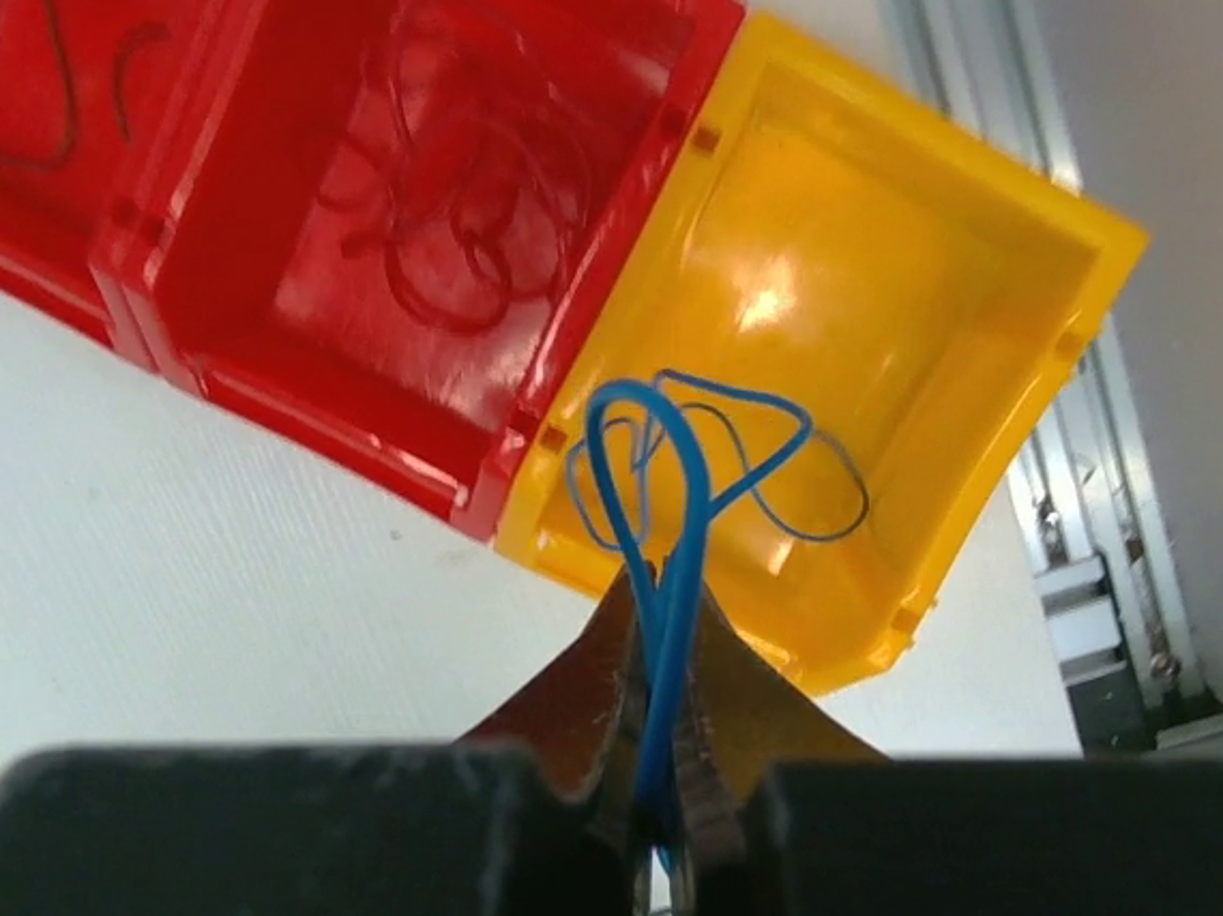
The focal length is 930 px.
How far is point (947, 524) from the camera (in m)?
0.261
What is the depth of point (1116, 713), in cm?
37.9
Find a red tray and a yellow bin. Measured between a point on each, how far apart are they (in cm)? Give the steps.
Red tray: at (365, 245), depth: about 32.3 cm
Yellow bin: at (870, 275), depth: about 31.9 cm
Gap across the image: about 17.5 cm
Depth gap = 32.3 - 31.9 = 0.4 cm
Straight-line distance = sqrt(gap across the image^2 + depth gap^2) = sqrt(17.5^2 + 0.4^2) = 17.5 cm
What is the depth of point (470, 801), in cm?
3.2
